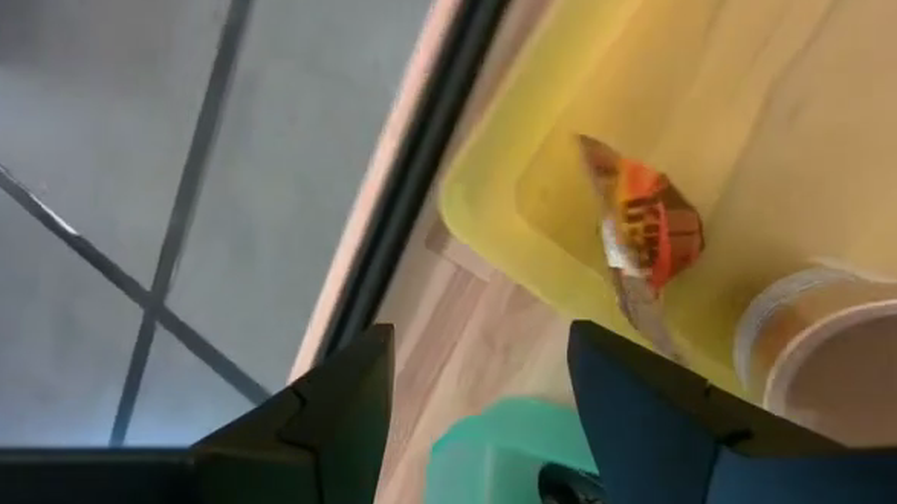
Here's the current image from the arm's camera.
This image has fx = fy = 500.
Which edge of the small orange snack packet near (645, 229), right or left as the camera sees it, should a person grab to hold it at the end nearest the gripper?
left
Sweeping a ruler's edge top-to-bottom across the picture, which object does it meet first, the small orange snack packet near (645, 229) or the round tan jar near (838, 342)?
the small orange snack packet
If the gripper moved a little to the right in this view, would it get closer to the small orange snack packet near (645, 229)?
yes
